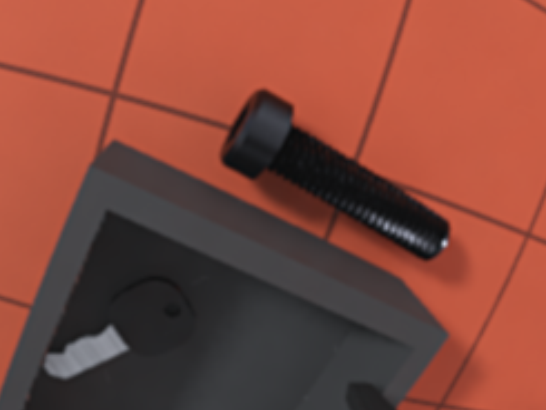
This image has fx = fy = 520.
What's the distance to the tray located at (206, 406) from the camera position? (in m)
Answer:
around 0.134 m
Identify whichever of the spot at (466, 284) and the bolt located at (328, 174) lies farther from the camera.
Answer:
the spot at (466, 284)
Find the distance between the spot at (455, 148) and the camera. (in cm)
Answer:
around 12.7 cm
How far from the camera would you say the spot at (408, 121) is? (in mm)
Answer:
around 124 mm
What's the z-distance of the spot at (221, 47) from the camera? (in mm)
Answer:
around 112 mm
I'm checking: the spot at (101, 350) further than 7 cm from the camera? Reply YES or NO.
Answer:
YES
